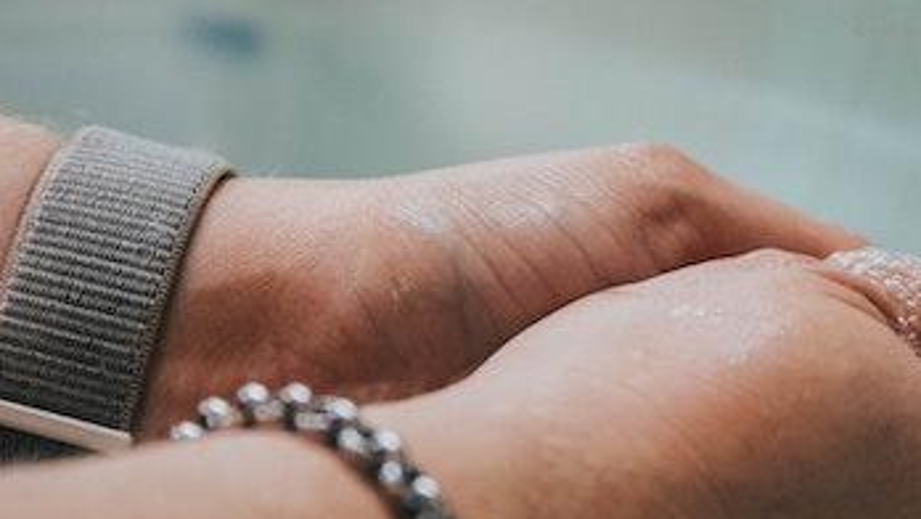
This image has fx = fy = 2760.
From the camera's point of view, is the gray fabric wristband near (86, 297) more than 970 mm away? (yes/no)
No
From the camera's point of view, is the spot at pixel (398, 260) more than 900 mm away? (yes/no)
No
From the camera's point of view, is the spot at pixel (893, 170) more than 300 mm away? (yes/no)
Yes
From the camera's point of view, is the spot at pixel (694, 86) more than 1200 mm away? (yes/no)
No
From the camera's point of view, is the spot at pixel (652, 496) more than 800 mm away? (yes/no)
No
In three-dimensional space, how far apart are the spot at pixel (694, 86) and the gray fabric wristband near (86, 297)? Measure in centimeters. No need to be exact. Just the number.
16
